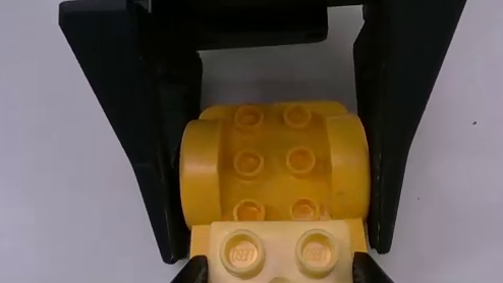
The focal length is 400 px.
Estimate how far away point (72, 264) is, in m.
0.135
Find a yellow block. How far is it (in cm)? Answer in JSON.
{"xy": [282, 161], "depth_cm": 12.3}
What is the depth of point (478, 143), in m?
0.152
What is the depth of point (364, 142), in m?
0.118
